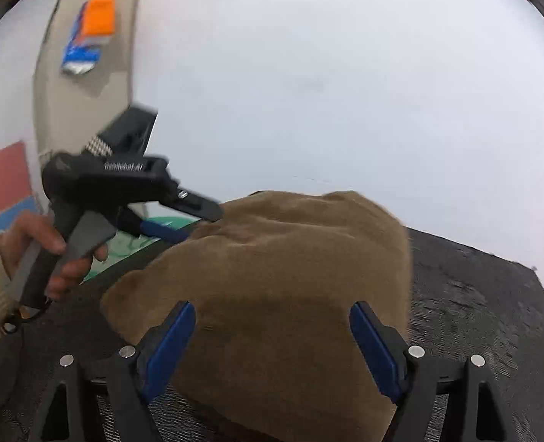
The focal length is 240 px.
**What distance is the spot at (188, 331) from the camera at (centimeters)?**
9.2

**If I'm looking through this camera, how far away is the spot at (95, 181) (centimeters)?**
10.4

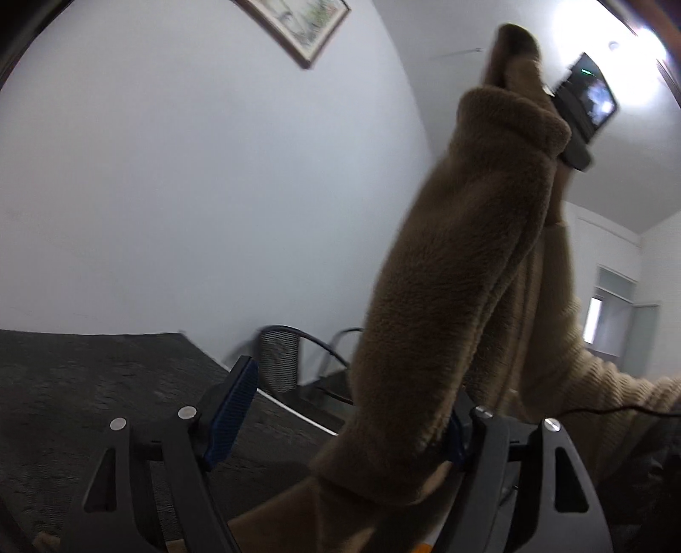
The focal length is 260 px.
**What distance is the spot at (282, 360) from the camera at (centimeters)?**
135.4

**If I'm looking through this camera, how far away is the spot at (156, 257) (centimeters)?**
70.0

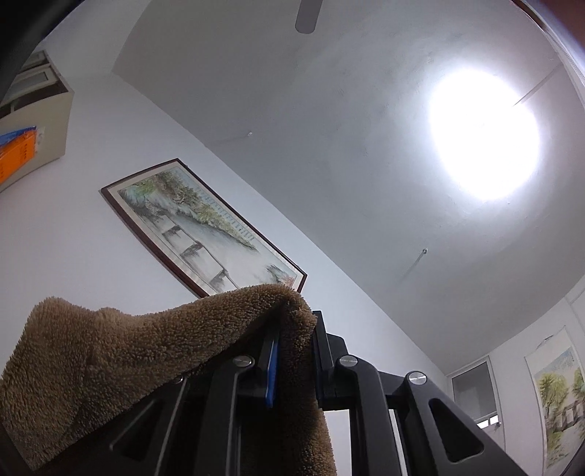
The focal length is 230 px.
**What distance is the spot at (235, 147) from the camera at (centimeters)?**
148.5

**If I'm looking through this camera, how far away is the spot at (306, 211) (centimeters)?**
165.2

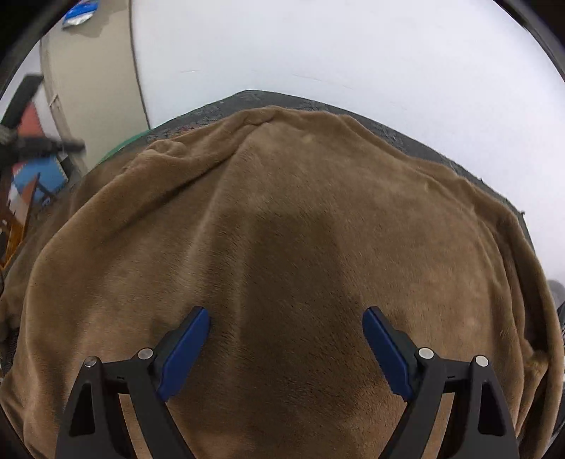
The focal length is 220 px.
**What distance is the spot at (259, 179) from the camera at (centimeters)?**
18.8

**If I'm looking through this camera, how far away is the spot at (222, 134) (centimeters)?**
22.3

